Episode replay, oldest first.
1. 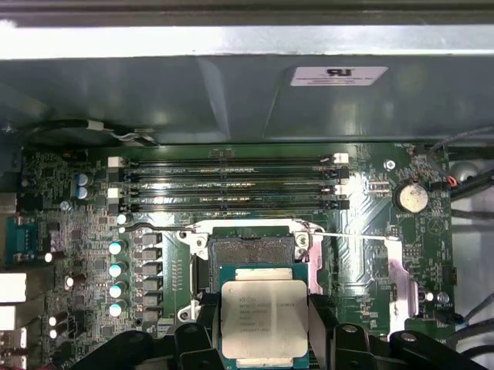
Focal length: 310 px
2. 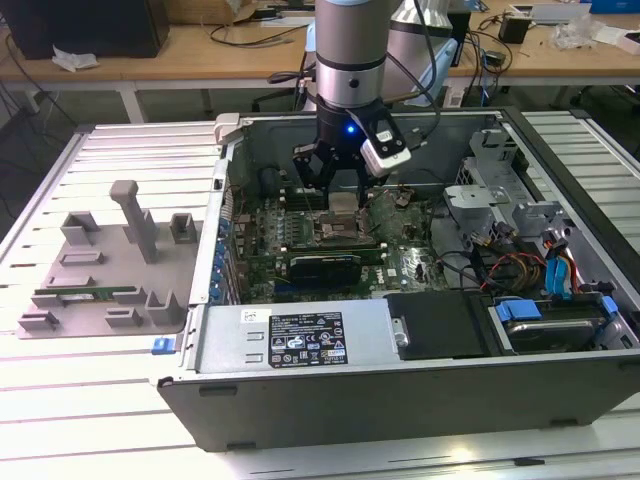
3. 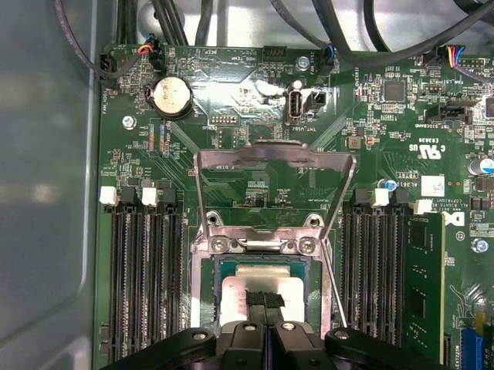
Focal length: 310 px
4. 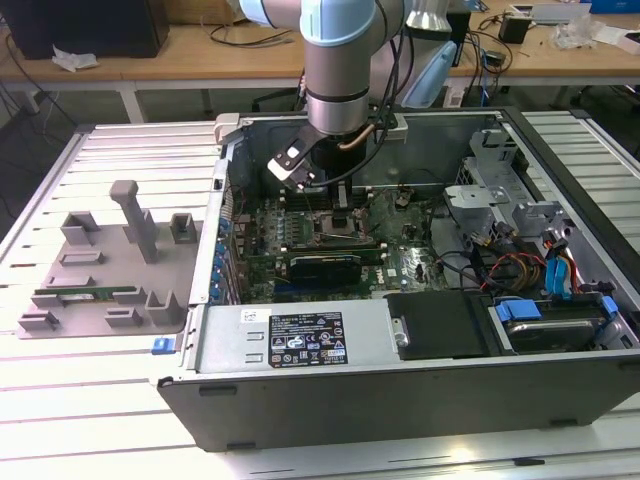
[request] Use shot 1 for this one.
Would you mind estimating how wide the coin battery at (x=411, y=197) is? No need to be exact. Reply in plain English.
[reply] roughly 22 millimeters
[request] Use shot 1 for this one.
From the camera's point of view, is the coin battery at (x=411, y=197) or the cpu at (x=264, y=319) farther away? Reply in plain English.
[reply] The more distant is the coin battery.
